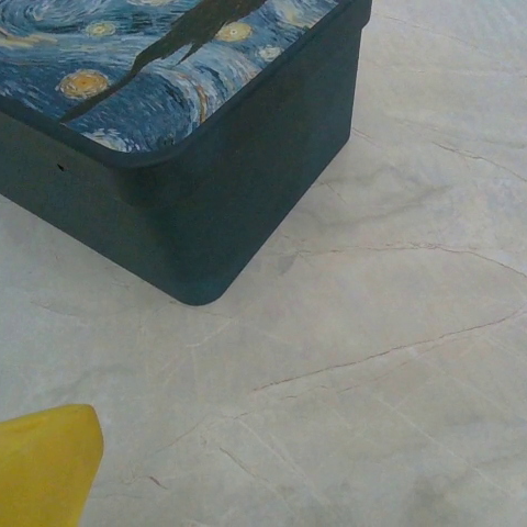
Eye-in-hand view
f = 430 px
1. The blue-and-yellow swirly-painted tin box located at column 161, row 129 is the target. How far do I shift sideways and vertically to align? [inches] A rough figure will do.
2 inches left, then 2 inches up.
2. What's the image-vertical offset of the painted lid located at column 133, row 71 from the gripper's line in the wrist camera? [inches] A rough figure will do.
3 inches up.
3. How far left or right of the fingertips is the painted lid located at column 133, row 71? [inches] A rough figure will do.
2 inches left.
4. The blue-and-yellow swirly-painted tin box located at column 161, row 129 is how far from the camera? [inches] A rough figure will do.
Around 4 inches.
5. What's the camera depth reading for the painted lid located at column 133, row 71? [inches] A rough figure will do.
Around 5 inches.
